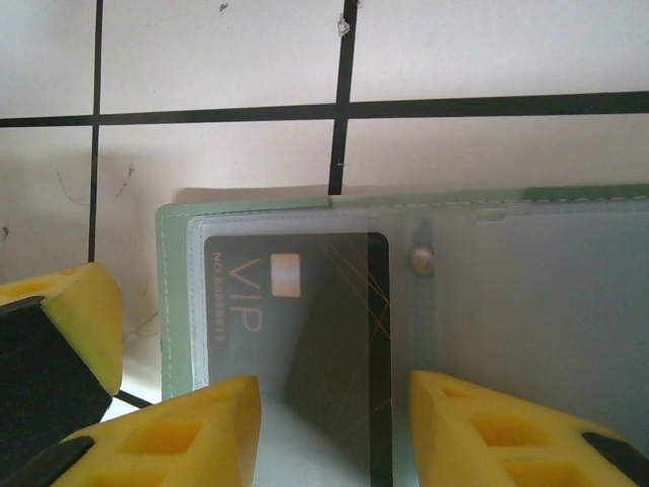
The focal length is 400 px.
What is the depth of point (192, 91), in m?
0.124
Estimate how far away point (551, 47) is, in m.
0.081
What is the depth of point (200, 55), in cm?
12.2
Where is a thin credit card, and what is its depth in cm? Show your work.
Pixel: (298, 303)
Edge pixels: (296, 235), (300, 454)
Size in pixels = √((300 - 296)² + (454 - 235)²) = 219 px
True size ≈ 5.8 cm
Depth = focal length × true size / size in pixels = 400 × 5.8 / 219 = 10.6 cm
